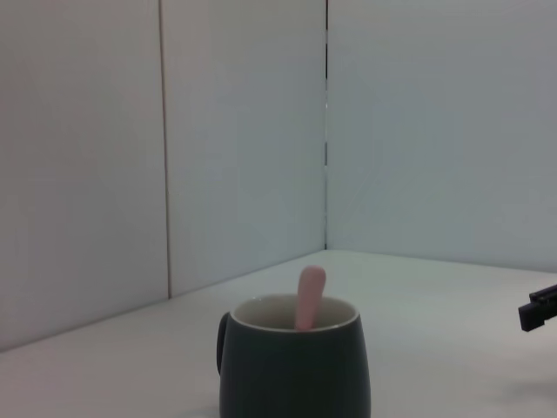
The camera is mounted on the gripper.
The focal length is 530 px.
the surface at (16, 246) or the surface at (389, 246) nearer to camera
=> Comparing how far the surface at (16, 246) and the surface at (389, 246) are from the camera, the nearer is the surface at (16, 246).
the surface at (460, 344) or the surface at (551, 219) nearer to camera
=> Comparing how far the surface at (460, 344) and the surface at (551, 219) are from the camera, the nearer is the surface at (460, 344).
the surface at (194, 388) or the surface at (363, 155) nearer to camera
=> Comparing how far the surface at (194, 388) and the surface at (363, 155) are from the camera, the nearer is the surface at (194, 388).
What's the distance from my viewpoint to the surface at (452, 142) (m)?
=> The z-distance from the camera to the surface at (452, 142) is 0.834 meters.
